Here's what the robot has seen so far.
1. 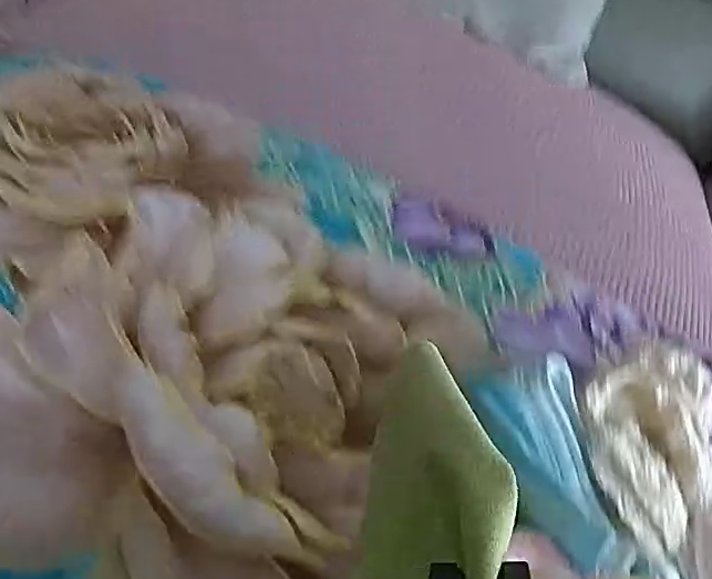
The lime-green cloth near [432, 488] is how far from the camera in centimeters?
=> 13.7
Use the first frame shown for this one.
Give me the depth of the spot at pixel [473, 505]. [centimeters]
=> 12.5
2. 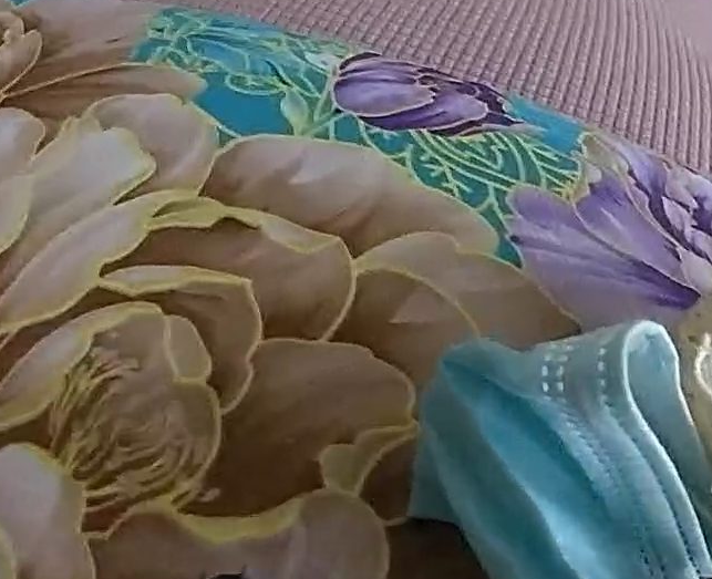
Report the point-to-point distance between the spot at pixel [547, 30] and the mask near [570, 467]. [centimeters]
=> 31.8
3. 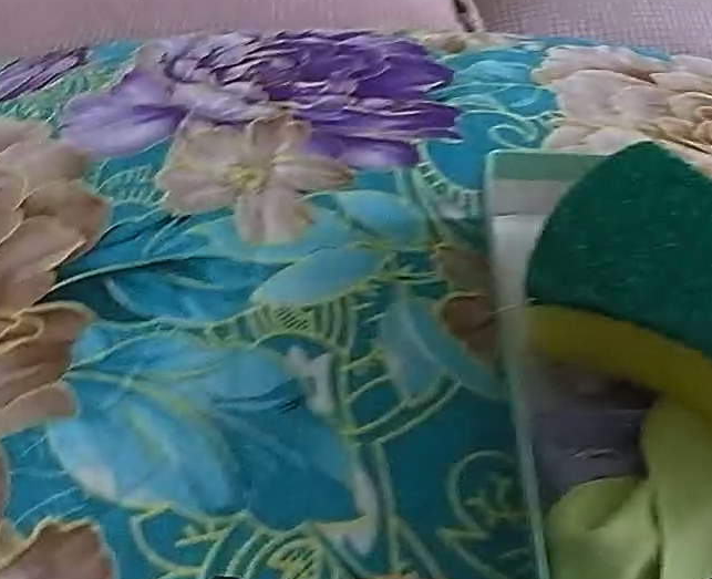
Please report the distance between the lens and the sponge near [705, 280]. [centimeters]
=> 15.6
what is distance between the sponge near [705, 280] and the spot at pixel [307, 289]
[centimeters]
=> 13.5
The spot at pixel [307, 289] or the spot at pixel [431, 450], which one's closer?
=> spot at pixel [431, 450]
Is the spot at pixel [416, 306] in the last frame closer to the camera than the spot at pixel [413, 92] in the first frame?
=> Yes
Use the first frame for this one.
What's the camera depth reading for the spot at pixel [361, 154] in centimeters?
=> 46.3
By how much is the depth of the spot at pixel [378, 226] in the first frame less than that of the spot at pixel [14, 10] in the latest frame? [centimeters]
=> 9.1
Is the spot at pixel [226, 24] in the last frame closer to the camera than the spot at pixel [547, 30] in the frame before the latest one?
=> No
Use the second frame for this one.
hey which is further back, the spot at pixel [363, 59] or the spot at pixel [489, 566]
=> spot at pixel [363, 59]
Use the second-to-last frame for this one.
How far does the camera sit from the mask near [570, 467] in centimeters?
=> 10.0
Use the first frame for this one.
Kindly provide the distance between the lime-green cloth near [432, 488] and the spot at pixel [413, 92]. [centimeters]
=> 48.5
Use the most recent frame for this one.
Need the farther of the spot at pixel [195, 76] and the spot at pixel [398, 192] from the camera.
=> spot at pixel [195, 76]
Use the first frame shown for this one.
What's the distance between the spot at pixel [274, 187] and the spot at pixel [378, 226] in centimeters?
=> 6.3
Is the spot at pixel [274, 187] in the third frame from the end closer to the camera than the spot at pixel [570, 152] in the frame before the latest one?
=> No
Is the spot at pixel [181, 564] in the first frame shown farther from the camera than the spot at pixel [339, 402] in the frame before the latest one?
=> Yes
